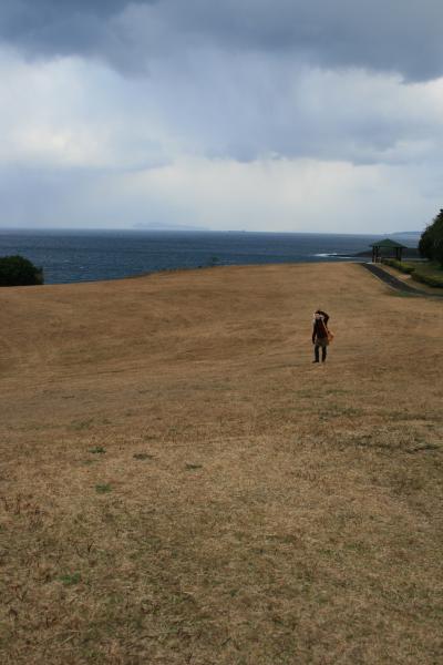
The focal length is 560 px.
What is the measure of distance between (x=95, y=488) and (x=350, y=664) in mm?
4802

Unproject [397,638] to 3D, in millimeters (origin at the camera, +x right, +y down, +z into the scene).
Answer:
(1671, 2915, 5305)

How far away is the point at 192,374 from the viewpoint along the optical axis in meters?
18.8

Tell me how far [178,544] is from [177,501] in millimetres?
1235

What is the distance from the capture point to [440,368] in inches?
666

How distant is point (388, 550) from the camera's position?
6871 mm

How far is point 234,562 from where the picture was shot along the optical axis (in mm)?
6547

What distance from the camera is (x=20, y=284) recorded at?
157 feet

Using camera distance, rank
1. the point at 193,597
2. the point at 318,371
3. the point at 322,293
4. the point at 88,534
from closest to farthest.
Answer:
the point at 193,597
the point at 88,534
the point at 318,371
the point at 322,293

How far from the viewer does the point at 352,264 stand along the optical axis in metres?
59.9

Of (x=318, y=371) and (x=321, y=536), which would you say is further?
(x=318, y=371)

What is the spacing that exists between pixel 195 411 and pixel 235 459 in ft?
11.6

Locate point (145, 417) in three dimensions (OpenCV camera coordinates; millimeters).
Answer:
(-1777, 1985, 13055)

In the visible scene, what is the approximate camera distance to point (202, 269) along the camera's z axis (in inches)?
2089

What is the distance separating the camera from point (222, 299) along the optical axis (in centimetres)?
3644

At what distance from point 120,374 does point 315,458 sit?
37.6 feet

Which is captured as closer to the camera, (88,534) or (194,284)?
(88,534)

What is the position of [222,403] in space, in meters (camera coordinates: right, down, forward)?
(0.01, 1.78, 13.86)

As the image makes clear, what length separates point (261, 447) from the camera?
34.3 ft

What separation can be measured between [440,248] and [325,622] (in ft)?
165

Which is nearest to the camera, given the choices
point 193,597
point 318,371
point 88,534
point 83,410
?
point 193,597

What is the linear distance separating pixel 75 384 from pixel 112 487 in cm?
1032
